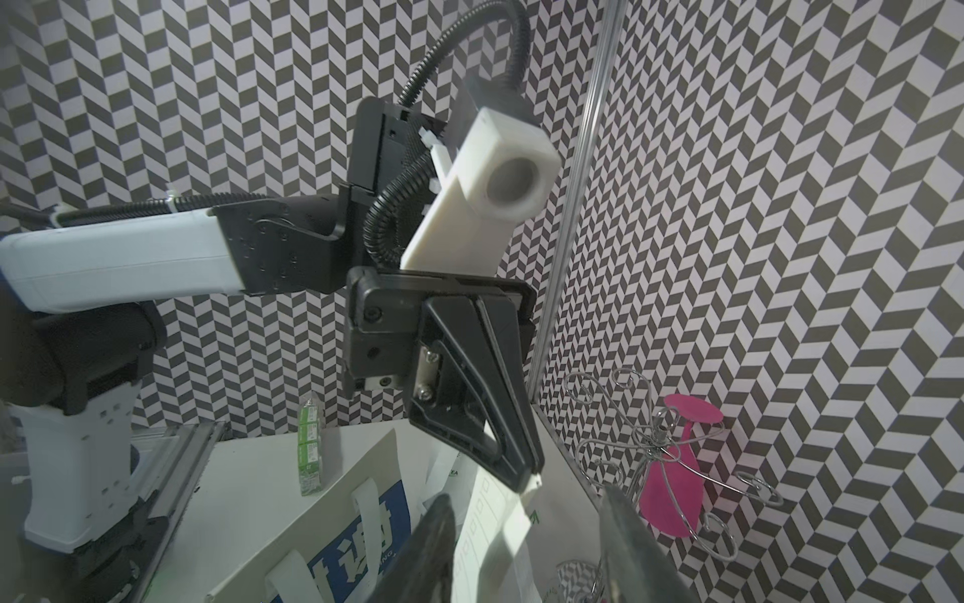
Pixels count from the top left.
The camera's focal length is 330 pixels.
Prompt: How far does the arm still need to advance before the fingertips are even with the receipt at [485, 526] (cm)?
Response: 2.8 centimeters.

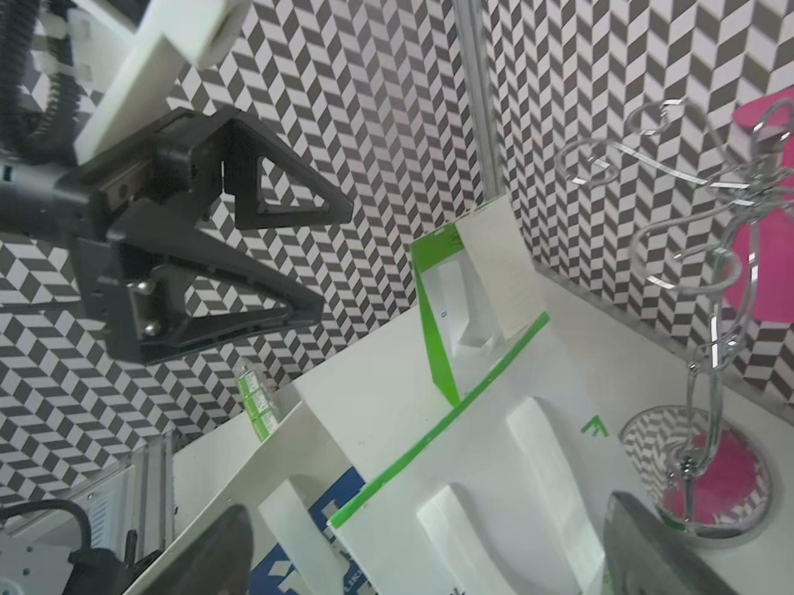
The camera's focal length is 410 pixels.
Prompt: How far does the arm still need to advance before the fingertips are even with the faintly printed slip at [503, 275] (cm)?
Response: 36.8 centimeters.

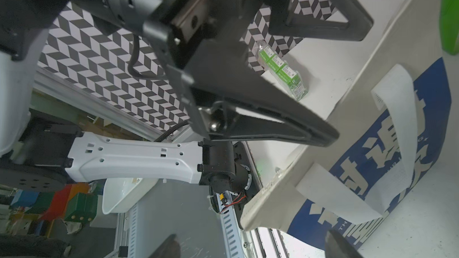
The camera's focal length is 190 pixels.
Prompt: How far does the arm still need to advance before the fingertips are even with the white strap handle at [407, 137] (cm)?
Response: 9.8 centimeters.

